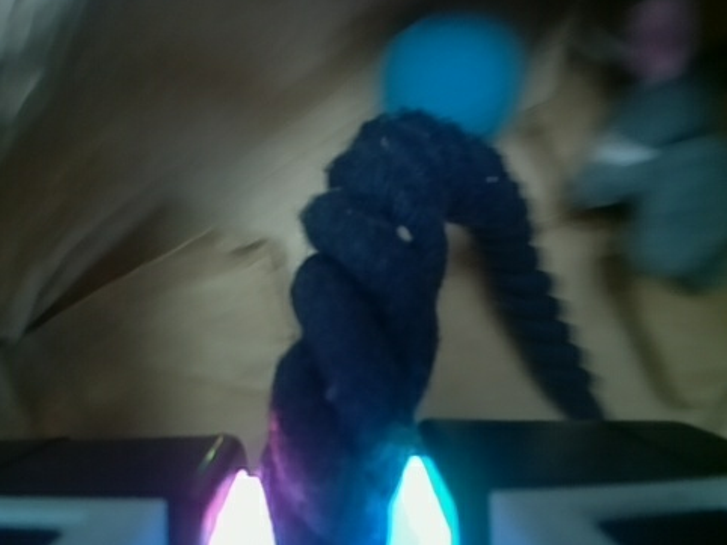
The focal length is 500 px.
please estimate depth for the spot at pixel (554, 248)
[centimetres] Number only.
18.0
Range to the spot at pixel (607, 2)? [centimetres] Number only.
16.6
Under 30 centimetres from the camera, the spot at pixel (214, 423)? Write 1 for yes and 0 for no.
1
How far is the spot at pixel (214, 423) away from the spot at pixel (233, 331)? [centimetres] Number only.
3.5
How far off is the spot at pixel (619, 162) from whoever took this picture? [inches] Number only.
5.7
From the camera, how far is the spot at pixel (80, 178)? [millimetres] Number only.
139
